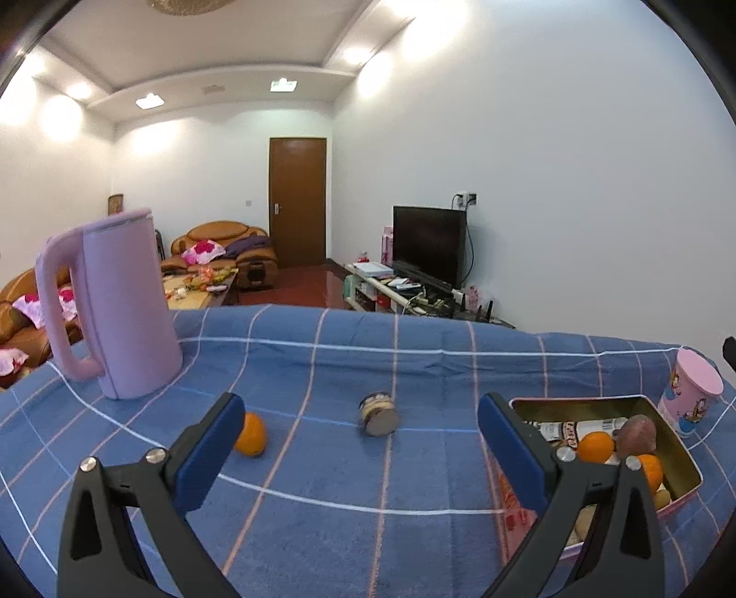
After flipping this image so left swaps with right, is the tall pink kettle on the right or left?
Right
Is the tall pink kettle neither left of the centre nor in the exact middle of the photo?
No
